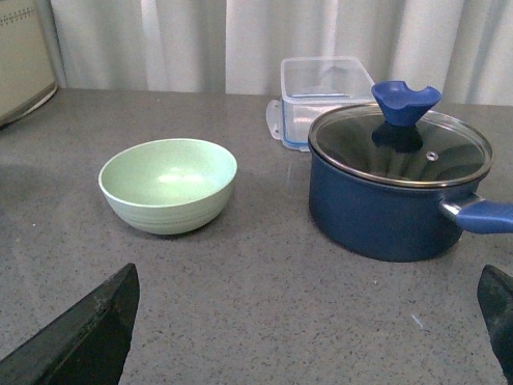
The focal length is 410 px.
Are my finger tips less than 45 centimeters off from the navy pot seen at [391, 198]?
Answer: yes
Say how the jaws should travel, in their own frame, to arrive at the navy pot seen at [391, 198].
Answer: 9.4 centimeters to the right, 11.3 centimeters down, 21.4 centimeters forward
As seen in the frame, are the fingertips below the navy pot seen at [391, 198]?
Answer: yes
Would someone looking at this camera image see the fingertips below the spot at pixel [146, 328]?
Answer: no
